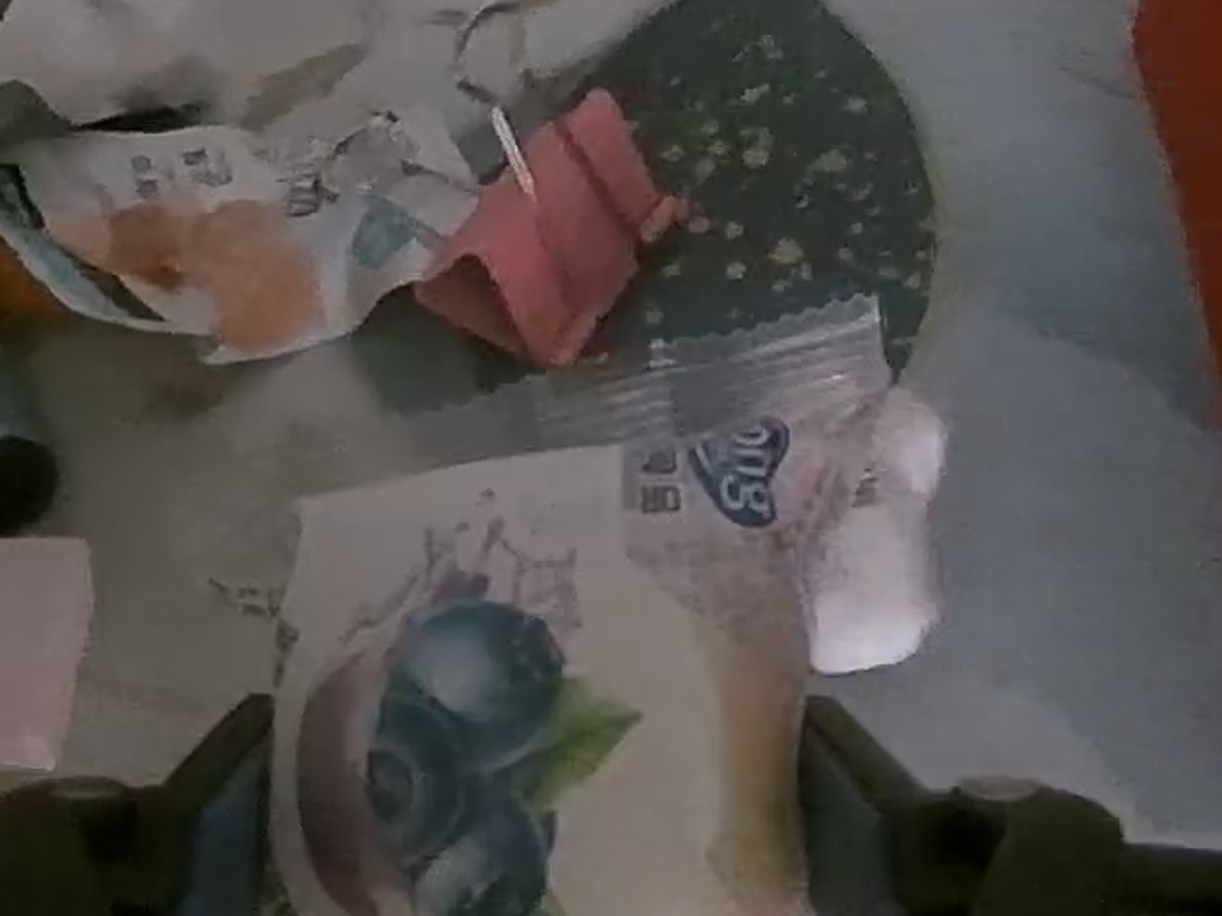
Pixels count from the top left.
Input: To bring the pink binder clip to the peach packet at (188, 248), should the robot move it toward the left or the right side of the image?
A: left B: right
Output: A
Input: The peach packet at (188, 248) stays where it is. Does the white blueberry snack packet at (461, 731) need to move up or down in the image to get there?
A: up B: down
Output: A
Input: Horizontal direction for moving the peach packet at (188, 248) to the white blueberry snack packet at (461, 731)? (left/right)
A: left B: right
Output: B
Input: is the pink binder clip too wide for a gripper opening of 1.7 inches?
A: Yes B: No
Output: B
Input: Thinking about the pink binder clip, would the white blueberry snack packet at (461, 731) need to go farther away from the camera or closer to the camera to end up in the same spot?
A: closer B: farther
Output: B
